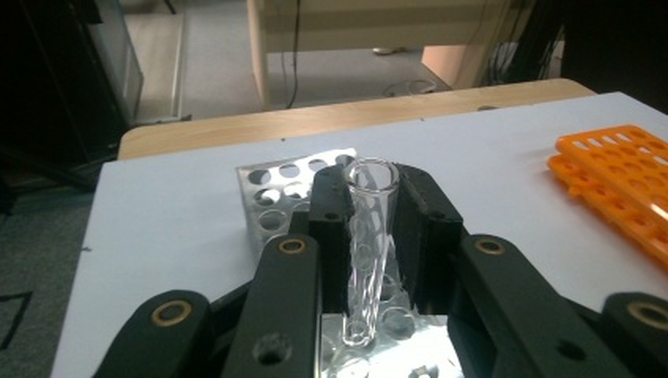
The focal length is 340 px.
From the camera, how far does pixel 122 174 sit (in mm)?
366

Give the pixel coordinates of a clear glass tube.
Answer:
[371,237]

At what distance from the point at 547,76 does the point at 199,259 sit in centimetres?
163.0

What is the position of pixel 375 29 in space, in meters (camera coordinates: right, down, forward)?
(0.182, -0.697, 1.484)

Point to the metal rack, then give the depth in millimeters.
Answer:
[290,196], 251 millimeters

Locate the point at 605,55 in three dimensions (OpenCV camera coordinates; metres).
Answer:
(0.925, -0.454, 1.154)

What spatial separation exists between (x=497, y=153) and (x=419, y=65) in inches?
77.11

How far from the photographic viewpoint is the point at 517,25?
1609mm

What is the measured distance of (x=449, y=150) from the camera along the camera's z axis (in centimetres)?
43.2

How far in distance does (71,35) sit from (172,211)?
1.11m

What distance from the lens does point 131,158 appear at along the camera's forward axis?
1.355 ft

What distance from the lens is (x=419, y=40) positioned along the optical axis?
1.57 m

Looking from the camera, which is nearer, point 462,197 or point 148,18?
point 462,197

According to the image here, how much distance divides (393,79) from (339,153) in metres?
1.87

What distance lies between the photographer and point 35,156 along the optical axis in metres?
1.16

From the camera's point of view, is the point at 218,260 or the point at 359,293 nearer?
the point at 359,293

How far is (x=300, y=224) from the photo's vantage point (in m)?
0.09

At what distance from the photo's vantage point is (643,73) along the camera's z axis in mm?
1036

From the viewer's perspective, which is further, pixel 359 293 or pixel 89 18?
pixel 89 18
